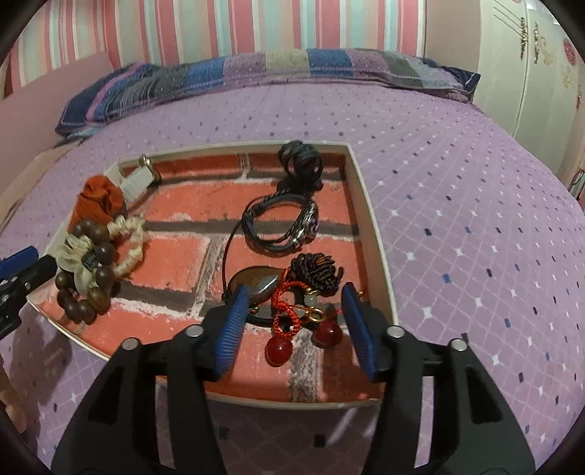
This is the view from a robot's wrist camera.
What's the z-distance of point (306, 386) from the camera?
1: 17 cm 2: 11 cm 3: 28 cm
2
What's the z-distance of point (230, 62) from the camera?
1: 67 cm 2: 45 cm
1
What's the z-distance of point (125, 325) from the camera?
1: 22 cm 2: 13 cm
2
What's the z-distance of point (369, 103) from the camera?
1: 23 cm 2: 220 cm 3: 103 cm 4: 48 cm
4
What's the z-distance of point (340, 116) from the camera?
1: 149 cm 2: 39 cm 3: 76 cm 4: 290 cm
2
What's the z-distance of point (175, 288) from the camera?
1: 23 cm 2: 34 cm 3: 51 cm 4: 15 cm
4
What is the distance between the camera and point (389, 139)?
1: 15 cm 2: 69 cm 3: 7 cm 4: 32 cm
4
